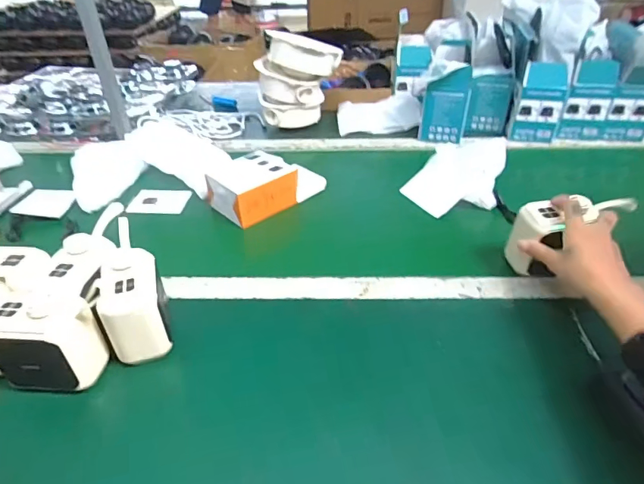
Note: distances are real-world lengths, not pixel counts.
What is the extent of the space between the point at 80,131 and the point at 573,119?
1.078 metres

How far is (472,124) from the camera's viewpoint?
37.21 inches

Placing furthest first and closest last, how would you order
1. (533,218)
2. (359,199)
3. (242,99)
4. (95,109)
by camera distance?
(242,99) → (95,109) → (359,199) → (533,218)

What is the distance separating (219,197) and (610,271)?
0.528m

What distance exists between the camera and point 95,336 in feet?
1.383

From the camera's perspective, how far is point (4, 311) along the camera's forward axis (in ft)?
1.294

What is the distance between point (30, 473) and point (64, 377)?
3.40 inches

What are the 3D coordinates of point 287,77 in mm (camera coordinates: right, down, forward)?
(-70, -333, 875)

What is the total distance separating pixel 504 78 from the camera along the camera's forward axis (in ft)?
2.893

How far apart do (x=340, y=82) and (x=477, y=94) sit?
1.271 feet

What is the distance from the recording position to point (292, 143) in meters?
0.915

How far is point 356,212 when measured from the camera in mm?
768

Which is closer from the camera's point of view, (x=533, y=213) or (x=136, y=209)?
(x=533, y=213)

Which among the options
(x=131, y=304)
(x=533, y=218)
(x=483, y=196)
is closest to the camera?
(x=131, y=304)

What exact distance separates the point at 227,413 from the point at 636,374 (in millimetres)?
376

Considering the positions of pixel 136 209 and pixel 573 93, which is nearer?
pixel 136 209

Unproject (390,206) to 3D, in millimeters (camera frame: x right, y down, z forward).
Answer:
(118, -61, 742)

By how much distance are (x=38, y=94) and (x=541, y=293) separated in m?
1.084

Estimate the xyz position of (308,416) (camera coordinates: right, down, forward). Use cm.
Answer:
(-1.4, 18.1, 44.7)

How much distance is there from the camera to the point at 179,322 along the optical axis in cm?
49.8

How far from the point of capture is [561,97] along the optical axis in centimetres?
84.2

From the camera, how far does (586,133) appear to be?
2.966ft

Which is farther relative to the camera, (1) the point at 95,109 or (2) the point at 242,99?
(2) the point at 242,99
